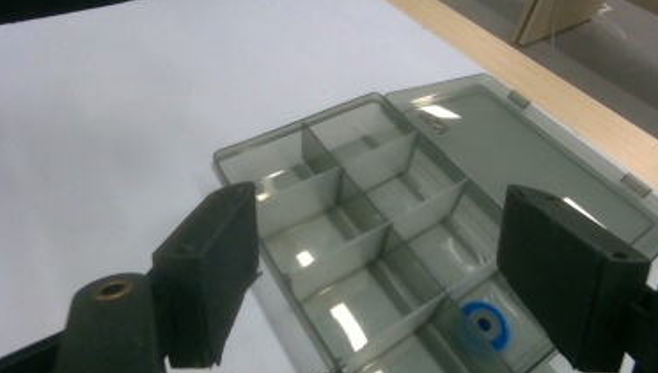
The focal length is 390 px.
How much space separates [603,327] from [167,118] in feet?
1.039

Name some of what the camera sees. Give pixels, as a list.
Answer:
- blue ring (485, 324)

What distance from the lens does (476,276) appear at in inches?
8.04

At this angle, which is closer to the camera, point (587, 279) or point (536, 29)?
point (587, 279)

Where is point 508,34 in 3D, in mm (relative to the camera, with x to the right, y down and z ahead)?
(859, -728, 1799)

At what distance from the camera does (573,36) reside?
69.92 inches

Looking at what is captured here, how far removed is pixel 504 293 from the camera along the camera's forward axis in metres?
0.232

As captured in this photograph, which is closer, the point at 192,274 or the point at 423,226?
the point at 192,274

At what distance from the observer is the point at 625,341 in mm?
66

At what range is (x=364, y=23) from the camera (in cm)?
42.4

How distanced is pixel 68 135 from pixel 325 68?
22.1cm

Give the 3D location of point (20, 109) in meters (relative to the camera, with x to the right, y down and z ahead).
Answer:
(-0.245, -0.061, 0.312)

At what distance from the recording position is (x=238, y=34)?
39.6cm

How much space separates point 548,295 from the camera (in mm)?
78

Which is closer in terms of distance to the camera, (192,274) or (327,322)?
(192,274)

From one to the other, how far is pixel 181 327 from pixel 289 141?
204mm

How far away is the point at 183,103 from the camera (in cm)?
32.7

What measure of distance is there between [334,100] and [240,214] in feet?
0.888
